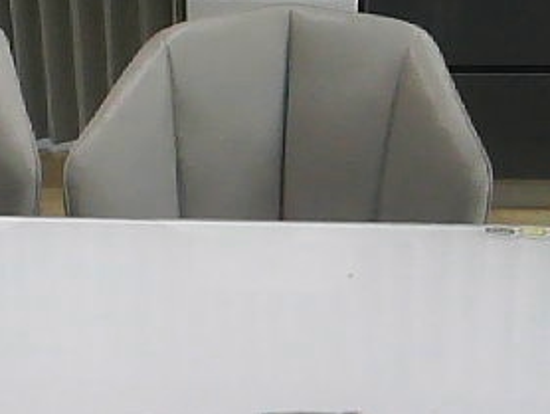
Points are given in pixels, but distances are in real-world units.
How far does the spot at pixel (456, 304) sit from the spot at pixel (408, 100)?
43.5 centimeters
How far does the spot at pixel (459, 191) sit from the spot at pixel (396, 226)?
18.7 centimeters
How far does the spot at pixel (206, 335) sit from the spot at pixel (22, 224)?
29.7 centimeters
